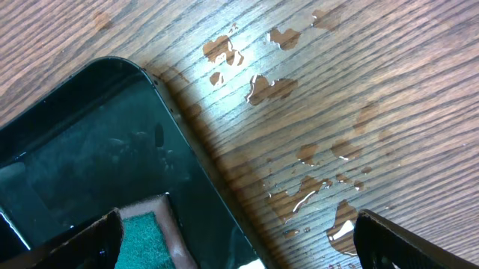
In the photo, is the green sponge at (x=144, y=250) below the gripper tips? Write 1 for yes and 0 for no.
1.
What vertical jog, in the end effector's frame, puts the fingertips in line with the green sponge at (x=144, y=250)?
It's 64 mm down.
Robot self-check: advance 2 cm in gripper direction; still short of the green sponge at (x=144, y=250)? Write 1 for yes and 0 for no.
1
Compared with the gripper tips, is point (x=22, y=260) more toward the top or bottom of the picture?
Point (x=22, y=260) is closer to the bottom edge than the gripper tips.
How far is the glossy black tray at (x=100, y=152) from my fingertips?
Estimated at 133 mm.
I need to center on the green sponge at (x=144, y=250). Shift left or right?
My answer: left.
